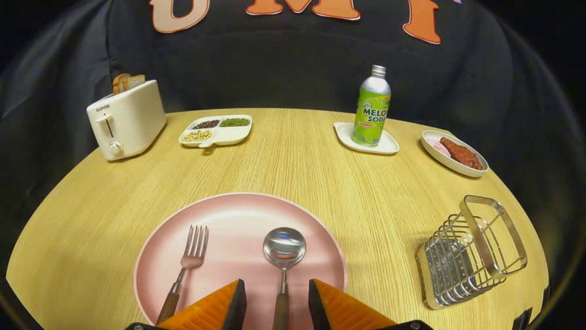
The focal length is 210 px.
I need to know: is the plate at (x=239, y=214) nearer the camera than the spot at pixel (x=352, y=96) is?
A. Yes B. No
A

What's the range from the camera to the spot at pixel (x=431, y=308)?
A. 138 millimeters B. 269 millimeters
A

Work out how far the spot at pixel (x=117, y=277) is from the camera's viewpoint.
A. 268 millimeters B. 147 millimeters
B

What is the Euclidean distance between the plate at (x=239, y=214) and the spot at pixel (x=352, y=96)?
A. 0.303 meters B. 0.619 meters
B

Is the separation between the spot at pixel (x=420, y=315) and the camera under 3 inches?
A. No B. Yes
A

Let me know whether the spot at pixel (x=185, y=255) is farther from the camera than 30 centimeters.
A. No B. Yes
A

